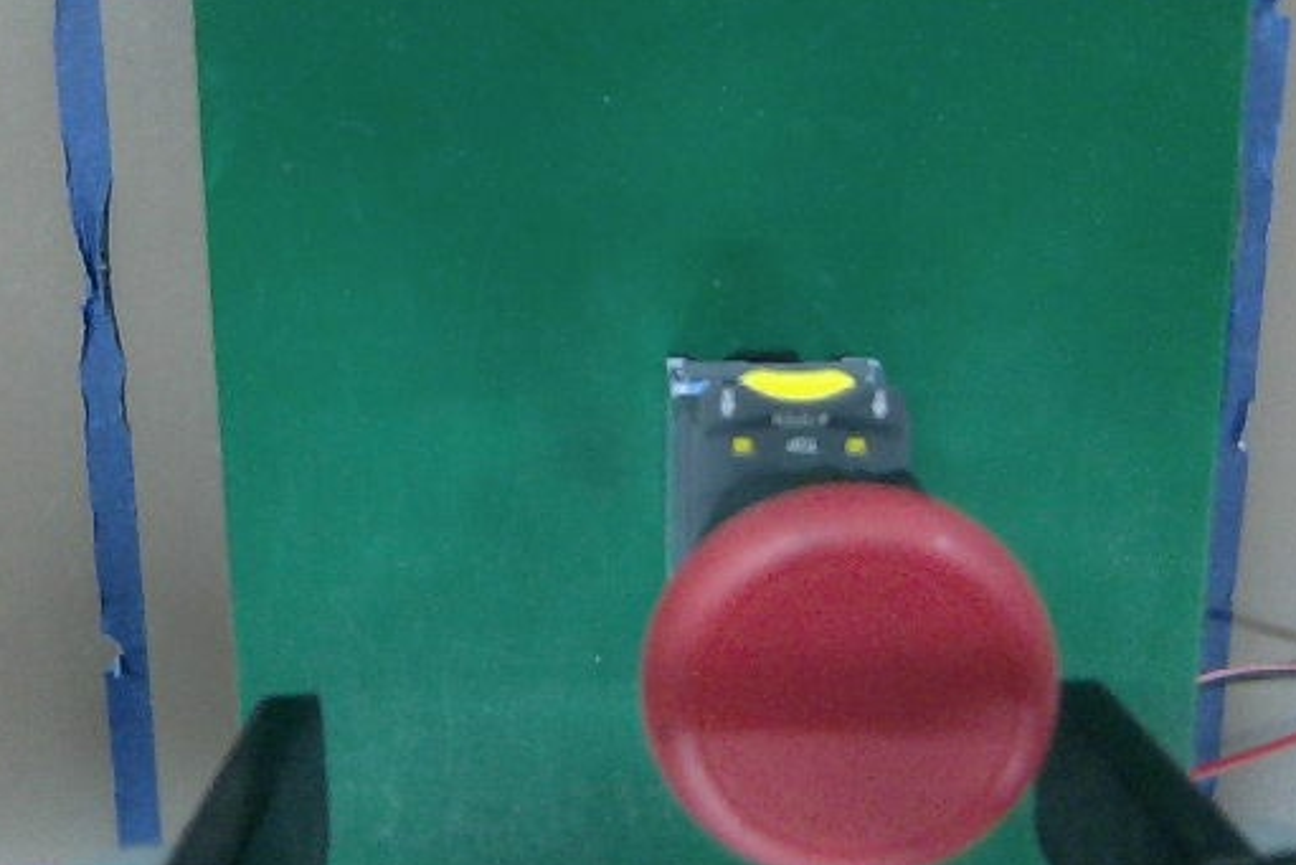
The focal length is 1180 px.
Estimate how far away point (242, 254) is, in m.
0.172
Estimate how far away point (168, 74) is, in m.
0.240
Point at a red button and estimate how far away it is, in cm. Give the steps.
Pixel: (853, 668)
Opposite edges: (645, 684), (1056, 684)
Size in pixels = 1056 - 645 = 411 px
Physical size: about 4.4 cm
Distance from the camera = focal length * physical size / size in pixels = 1180 * 4.4 / 411 = 12.6 cm
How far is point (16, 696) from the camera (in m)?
0.264
